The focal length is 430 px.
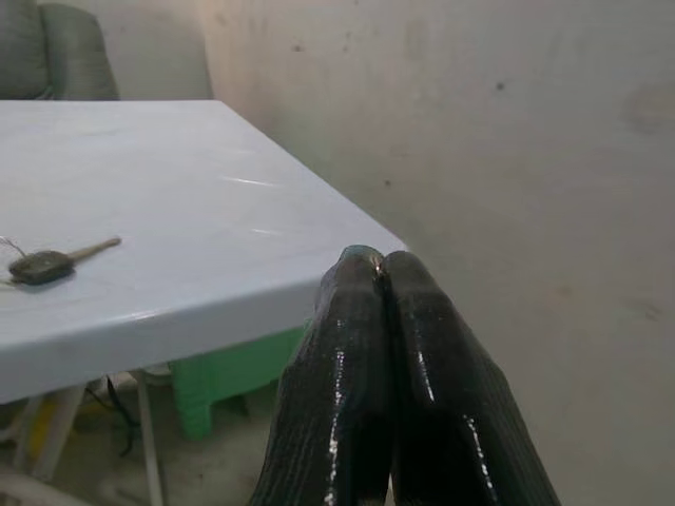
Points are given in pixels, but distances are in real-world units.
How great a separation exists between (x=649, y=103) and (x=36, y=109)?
1032 millimetres

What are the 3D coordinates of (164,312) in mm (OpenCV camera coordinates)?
(-115, 44, 286)

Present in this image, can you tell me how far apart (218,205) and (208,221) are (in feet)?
0.14

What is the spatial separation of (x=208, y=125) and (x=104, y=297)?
0.57 m

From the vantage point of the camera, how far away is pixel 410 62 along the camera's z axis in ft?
2.13

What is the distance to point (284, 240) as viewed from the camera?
0.38m

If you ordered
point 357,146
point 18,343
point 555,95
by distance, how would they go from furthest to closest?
point 357,146
point 555,95
point 18,343

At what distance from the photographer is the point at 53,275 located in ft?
1.01

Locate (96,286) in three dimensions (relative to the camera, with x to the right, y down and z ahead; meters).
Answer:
(-0.171, 0.028, 0.306)

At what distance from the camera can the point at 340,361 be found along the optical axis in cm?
6.1

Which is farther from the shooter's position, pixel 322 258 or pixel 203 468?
pixel 203 468

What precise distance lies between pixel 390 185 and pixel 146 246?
48.9cm

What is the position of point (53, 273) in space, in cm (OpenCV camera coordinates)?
(-20.4, 2.0, 30.9)

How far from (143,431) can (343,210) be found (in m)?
0.69

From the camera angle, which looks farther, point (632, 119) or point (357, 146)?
point (357, 146)

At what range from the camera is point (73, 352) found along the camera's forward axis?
27.0cm

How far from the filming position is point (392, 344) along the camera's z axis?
69 mm

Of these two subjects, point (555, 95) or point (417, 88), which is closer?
point (555, 95)

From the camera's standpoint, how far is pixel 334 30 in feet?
2.71

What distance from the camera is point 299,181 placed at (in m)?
0.51

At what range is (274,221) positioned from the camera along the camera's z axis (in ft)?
1.35

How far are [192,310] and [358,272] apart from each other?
0.783ft

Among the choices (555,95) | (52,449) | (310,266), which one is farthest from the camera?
(52,449)
